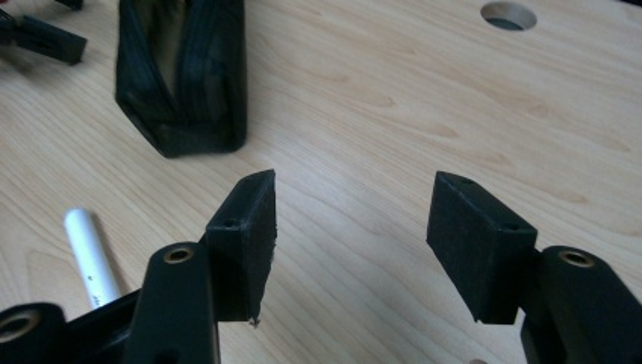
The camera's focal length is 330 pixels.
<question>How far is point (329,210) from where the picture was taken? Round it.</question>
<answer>About 0.20 meters</answer>
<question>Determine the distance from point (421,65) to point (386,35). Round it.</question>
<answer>About 0.05 meters</answer>
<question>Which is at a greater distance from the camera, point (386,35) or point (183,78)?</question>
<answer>Point (386,35)</answer>
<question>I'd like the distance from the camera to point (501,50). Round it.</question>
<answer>About 0.28 meters</answer>
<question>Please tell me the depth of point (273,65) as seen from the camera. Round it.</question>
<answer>About 0.27 meters</answer>
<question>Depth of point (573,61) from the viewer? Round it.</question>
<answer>About 0.27 meters</answer>
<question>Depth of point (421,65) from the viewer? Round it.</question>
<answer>About 0.27 meters</answer>
